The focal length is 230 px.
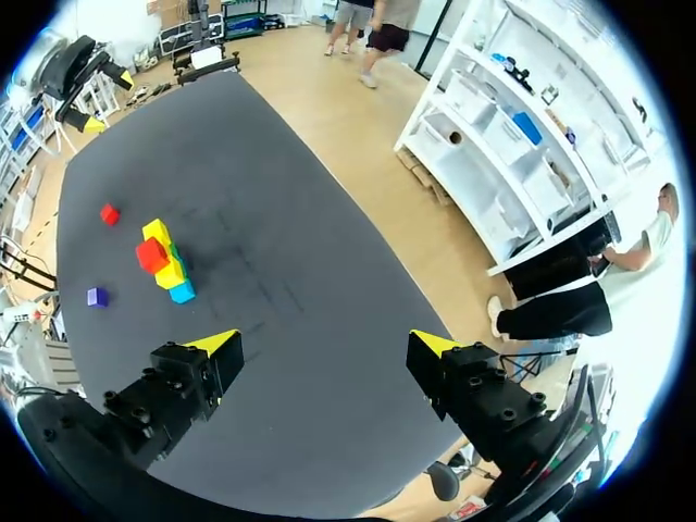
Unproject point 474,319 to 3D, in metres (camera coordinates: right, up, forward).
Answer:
(0.854, -0.399, 1.160)

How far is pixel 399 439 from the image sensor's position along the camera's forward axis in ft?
0.915

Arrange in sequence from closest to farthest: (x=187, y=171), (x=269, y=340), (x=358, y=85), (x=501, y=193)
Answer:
(x=269, y=340)
(x=187, y=171)
(x=501, y=193)
(x=358, y=85)

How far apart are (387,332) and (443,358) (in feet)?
0.945

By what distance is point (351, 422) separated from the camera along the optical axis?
0.283 metres

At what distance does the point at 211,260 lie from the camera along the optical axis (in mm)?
333

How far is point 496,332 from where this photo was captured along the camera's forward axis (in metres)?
1.105

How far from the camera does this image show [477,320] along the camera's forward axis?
3.811 feet

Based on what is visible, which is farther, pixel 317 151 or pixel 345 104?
pixel 345 104

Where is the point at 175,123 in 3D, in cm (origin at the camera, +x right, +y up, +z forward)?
(-40.7, 33.6, 42.0)

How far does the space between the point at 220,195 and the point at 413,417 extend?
1.701 feet

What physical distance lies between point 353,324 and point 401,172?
53.58 inches

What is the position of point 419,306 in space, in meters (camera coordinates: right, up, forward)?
(0.148, -0.091, 0.370)

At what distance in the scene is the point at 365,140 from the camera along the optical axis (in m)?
1.499

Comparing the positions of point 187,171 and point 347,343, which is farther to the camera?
point 187,171

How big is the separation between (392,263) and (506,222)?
1140mm

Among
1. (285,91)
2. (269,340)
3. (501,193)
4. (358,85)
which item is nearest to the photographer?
(269,340)

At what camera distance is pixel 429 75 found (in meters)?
2.183

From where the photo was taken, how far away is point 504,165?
892 millimetres

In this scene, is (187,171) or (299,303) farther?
(187,171)

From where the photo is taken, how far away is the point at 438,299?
116.5 centimetres

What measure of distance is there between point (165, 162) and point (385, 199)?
118.1cm

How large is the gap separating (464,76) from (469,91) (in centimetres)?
10.5
